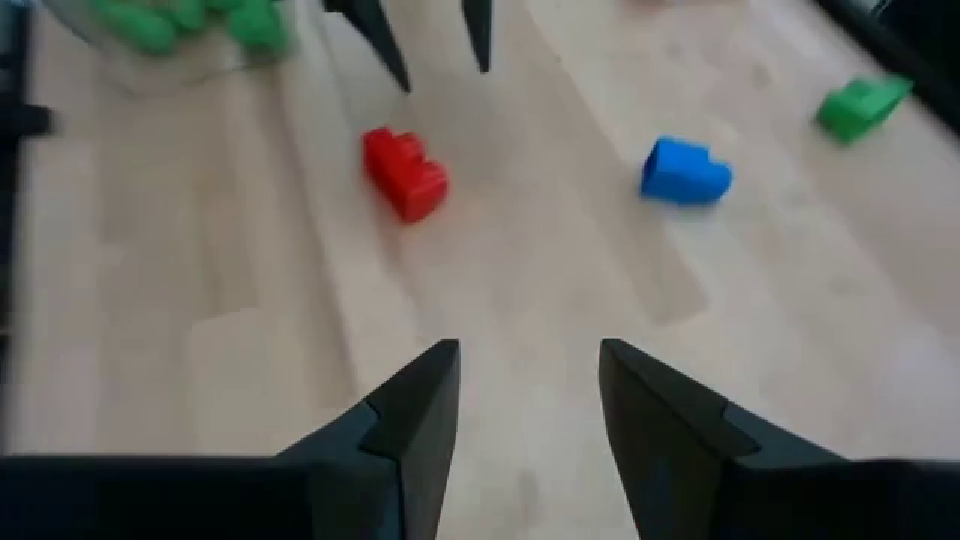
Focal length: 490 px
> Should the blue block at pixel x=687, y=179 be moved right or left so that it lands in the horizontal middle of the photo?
left
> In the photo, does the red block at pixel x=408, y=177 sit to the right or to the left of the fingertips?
left
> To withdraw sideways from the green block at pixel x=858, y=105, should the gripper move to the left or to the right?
left
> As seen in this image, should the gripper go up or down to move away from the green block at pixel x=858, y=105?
down
